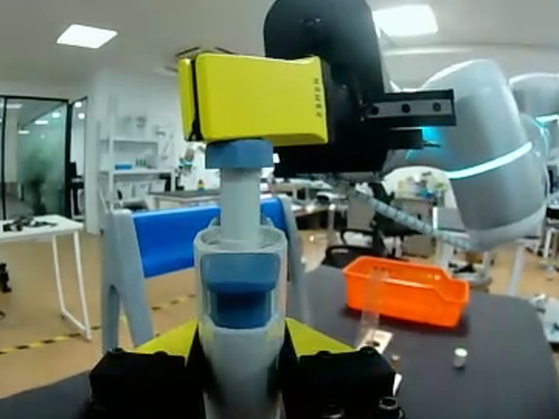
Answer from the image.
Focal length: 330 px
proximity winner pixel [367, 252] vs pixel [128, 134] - Pixel [367, 252]
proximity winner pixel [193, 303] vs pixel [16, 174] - Pixel [193, 303]
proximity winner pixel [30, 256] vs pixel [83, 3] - Pixel [83, 3]
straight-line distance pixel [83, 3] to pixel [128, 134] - 2.56 meters
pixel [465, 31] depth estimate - 2.82 meters
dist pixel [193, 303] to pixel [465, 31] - 3.85 meters
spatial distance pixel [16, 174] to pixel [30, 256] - 2.28 meters
